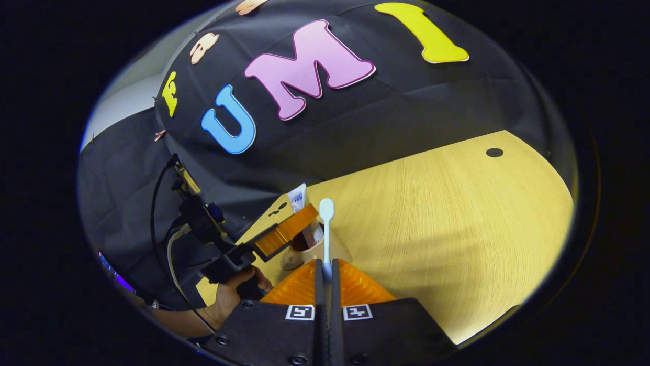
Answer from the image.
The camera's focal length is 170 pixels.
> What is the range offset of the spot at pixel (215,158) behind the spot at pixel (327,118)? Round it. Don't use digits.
Twenty-eight centimetres.
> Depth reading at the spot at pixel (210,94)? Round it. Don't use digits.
Fifty-one centimetres.
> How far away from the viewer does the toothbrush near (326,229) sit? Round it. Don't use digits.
Fifteen centimetres.
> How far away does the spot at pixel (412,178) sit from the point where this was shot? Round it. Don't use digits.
Forty centimetres.
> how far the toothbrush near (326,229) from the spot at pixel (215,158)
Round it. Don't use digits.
Eighty-eight centimetres.
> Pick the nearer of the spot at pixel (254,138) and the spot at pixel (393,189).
The spot at pixel (393,189).
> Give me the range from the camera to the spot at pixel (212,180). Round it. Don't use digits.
Eighty-nine centimetres.
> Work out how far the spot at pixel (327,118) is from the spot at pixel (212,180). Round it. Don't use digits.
Eighty-four centimetres.
